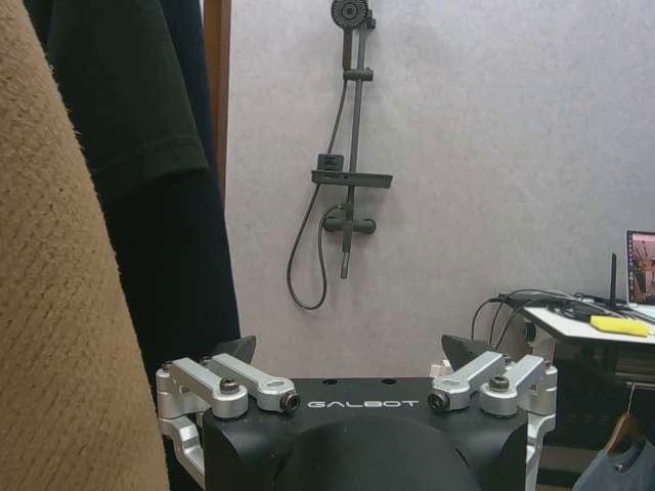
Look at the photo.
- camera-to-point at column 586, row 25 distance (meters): 1.37
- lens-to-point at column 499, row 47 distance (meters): 1.40
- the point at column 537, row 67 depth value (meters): 1.40
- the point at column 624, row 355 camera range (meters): 1.02
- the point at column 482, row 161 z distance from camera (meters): 1.45
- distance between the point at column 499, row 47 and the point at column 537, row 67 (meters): 0.15
